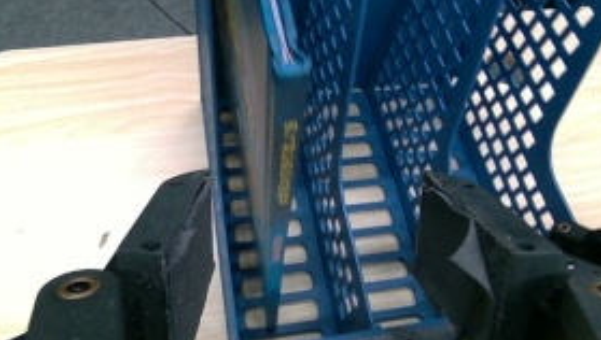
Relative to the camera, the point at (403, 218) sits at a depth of 16 in.
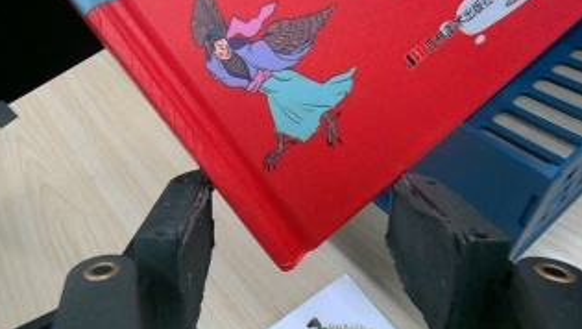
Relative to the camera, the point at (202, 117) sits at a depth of 3 in.
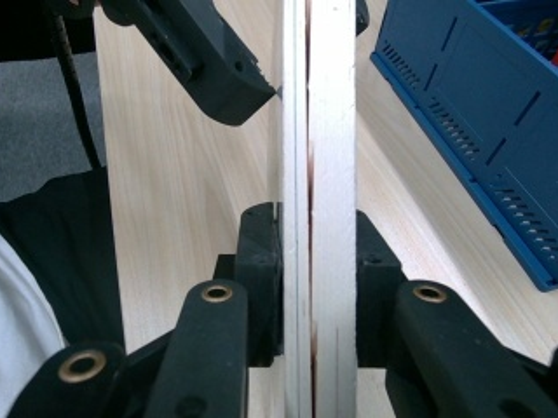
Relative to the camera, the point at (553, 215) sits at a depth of 9 in.
